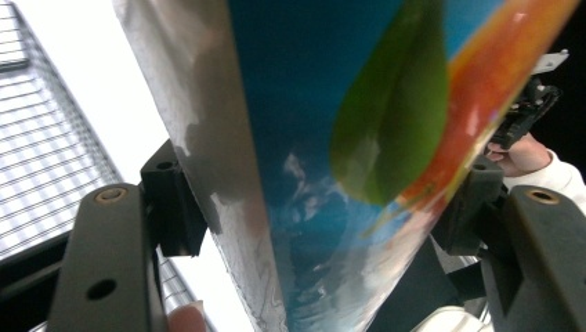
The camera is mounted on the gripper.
Seen from the camera, of point 416,97 and point 506,300 the further one is point 506,300.
The distance from the camera to point 57,259 is three inches.
Point 109,217 is at a depth of three inches.
Point 335,273 has a depth from the camera of three inches.
